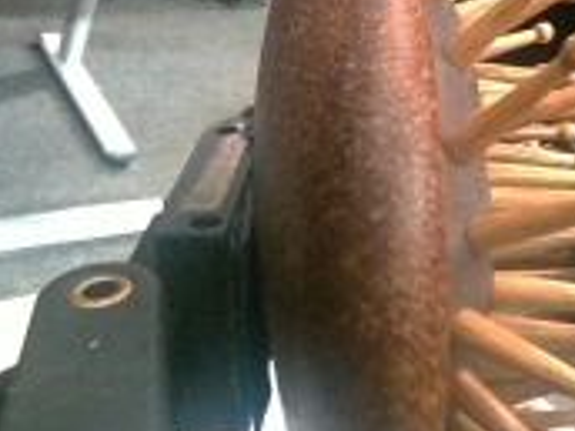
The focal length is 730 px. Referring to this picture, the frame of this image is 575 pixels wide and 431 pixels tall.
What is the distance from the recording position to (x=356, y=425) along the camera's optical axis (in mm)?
71

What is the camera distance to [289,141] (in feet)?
0.255

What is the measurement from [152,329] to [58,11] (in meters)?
2.142

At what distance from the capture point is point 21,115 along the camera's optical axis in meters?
1.645

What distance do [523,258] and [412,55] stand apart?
0.029 m

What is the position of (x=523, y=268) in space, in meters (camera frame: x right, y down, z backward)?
(0.029, 0.006, -0.087)

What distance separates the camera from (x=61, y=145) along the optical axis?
161.3cm

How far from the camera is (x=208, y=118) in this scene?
1.890 meters

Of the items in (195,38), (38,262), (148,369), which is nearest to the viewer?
(148,369)

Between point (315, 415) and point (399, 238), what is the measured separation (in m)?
0.020

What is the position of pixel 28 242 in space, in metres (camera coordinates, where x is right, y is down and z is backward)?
(-0.469, 0.046, -1.378)

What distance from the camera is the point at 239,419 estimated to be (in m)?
0.085

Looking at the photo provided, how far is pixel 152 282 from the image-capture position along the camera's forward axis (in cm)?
7.8

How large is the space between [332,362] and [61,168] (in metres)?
1.564

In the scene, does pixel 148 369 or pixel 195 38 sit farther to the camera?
pixel 195 38

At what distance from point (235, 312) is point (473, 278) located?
0.027m

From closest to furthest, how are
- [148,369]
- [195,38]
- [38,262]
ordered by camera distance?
[148,369]
[38,262]
[195,38]

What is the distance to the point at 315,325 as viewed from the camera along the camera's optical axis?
0.073 metres

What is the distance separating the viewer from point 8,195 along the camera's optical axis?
1456mm

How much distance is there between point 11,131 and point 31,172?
13.6 cm

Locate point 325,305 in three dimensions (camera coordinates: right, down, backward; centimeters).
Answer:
(0.4, 0.9, -7.2)

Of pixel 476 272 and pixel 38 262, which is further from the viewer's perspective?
pixel 38 262
